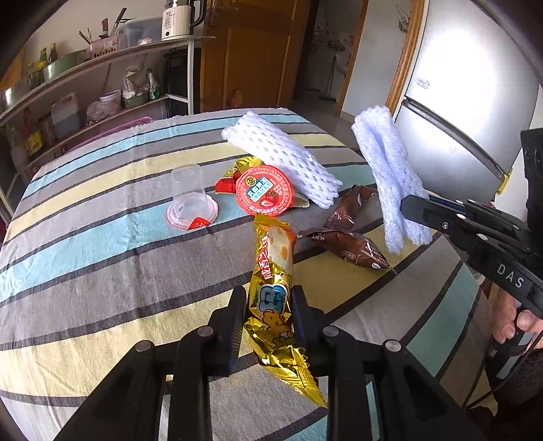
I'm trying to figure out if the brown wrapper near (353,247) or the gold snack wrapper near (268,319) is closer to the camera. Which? The gold snack wrapper.
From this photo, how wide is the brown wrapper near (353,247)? Approx. 0.023 meters.
